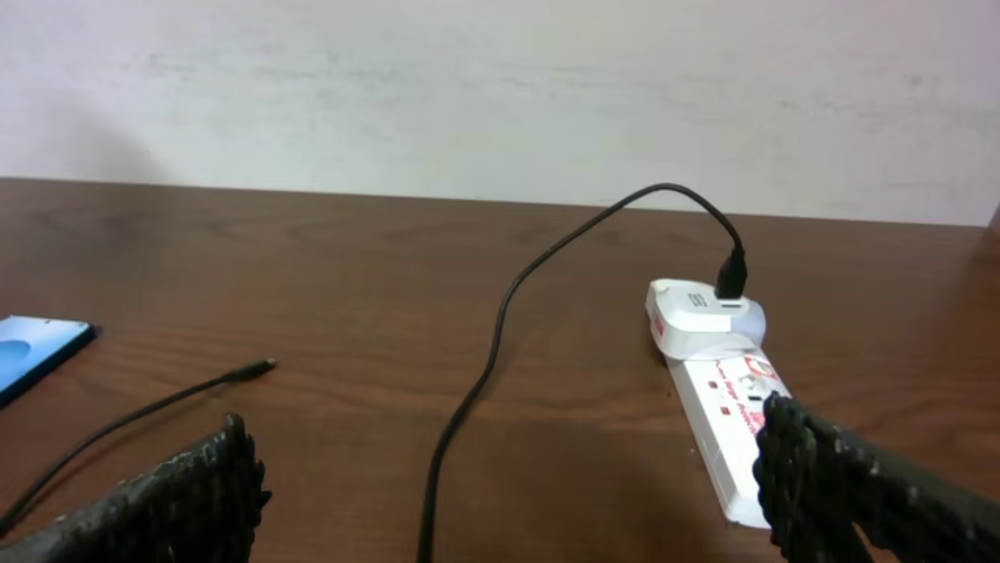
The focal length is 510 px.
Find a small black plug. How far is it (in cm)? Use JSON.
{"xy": [730, 282], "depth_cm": 33.6}
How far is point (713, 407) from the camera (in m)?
0.300
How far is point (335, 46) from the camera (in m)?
0.541
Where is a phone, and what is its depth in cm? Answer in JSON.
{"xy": [39, 341], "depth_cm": 35.8}
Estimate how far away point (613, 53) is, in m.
0.532
